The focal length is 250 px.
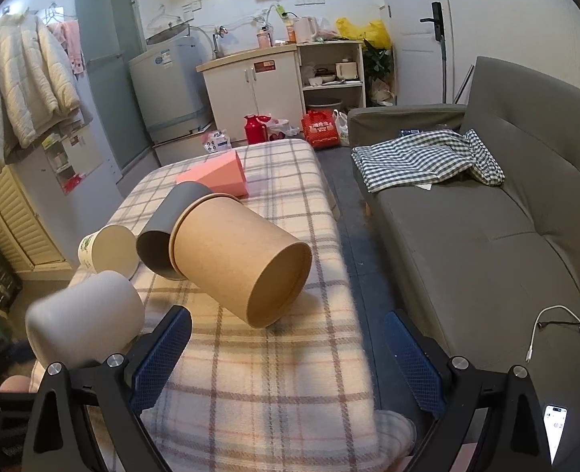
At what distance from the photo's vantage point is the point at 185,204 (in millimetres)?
240

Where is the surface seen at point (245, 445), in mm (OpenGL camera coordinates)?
(-30, -140, -120)

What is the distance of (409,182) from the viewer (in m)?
0.670

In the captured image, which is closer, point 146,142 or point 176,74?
point 176,74

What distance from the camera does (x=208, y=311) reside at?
0.696ft

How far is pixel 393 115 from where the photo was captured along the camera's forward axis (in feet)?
2.799

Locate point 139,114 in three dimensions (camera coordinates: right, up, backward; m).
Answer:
(-1.240, 1.004, -1.582)

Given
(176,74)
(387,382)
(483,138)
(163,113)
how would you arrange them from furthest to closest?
(163,113) > (176,74) > (483,138) > (387,382)

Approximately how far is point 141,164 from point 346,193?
5.083 feet

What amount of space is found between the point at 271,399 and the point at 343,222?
1.013 meters

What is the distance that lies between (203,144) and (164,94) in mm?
538

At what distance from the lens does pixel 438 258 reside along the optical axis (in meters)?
0.465

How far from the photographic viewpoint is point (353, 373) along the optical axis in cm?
15.2

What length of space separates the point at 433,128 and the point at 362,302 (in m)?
0.773

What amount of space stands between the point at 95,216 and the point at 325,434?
1.561 metres

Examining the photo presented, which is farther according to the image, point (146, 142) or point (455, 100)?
point (146, 142)

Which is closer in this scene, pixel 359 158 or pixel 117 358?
pixel 117 358

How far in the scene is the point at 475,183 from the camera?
643 mm

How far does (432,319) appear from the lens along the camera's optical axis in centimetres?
38.5

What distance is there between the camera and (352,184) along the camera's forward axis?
1.333m

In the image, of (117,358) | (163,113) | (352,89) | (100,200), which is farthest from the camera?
(352,89)

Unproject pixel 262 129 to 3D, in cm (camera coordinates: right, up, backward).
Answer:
(-18.0, 69.2, -150.5)

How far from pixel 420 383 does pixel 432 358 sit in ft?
0.035
